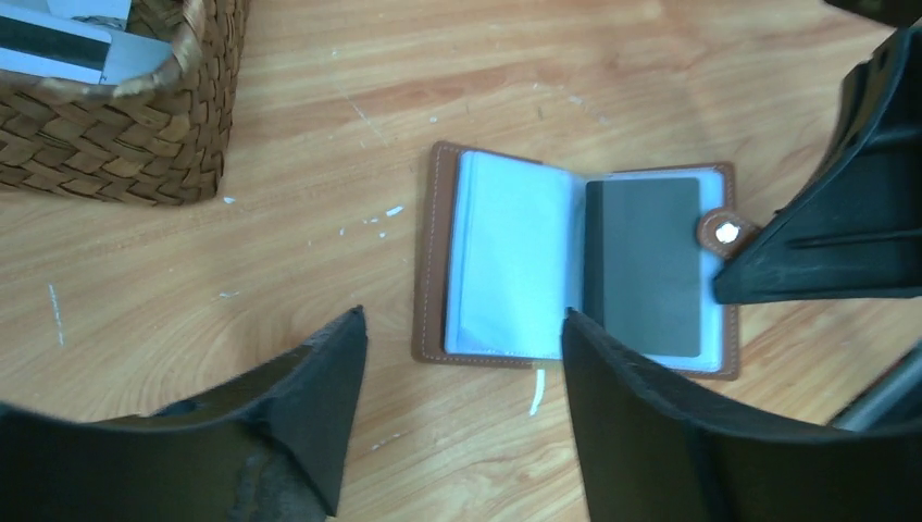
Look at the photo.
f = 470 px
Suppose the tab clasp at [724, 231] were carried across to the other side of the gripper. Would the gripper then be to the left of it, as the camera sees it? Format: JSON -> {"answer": "no"}
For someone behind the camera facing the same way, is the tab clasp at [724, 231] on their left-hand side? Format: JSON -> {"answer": "no"}
